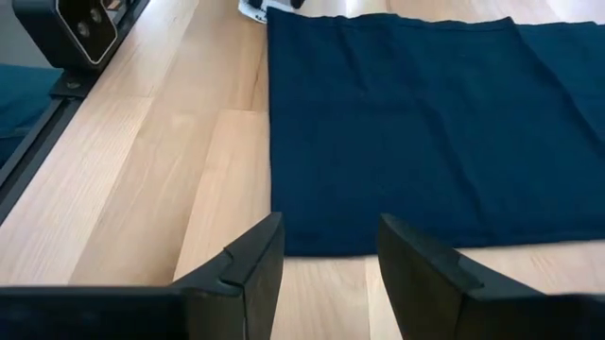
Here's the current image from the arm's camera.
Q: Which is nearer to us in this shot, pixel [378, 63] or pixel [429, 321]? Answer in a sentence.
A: Depth-wise, of pixel [378, 63] and pixel [429, 321], the nearer is pixel [429, 321].
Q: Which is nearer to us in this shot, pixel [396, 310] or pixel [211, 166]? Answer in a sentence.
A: Depth-wise, of pixel [396, 310] and pixel [211, 166], the nearer is pixel [396, 310].
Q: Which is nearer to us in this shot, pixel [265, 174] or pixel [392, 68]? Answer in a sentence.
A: Depth-wise, of pixel [265, 174] and pixel [392, 68], the nearer is pixel [265, 174].
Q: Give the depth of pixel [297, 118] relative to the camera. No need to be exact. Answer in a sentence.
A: The z-distance from the camera to pixel [297, 118] is 21 cm.
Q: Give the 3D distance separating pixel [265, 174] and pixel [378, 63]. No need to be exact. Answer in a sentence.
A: Pixel [265, 174] and pixel [378, 63] are 14 cm apart.
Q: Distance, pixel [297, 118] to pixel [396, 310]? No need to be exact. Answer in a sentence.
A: The distance separating pixel [297, 118] and pixel [396, 310] is roughly 15 cm.
